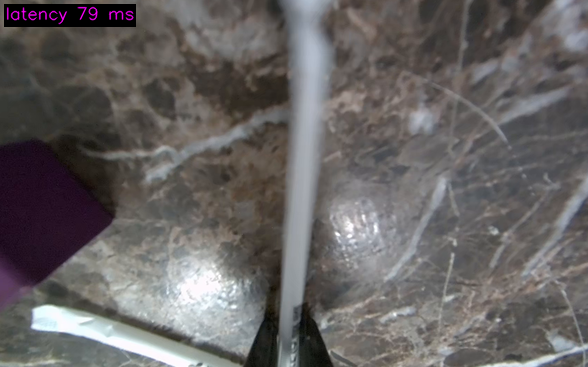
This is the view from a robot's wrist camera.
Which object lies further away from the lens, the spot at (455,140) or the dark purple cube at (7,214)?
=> the spot at (455,140)
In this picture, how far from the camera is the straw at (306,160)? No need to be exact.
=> 7 centimeters
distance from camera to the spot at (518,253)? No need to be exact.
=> 9 centimeters
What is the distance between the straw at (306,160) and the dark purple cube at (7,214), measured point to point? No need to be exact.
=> 7 centimeters
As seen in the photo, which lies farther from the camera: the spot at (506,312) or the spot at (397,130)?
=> the spot at (506,312)
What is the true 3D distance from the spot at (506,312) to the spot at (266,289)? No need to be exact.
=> 10 centimeters
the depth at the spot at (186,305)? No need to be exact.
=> 9 centimeters
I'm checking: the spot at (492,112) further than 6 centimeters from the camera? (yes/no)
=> yes
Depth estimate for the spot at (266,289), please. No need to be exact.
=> 9 centimeters
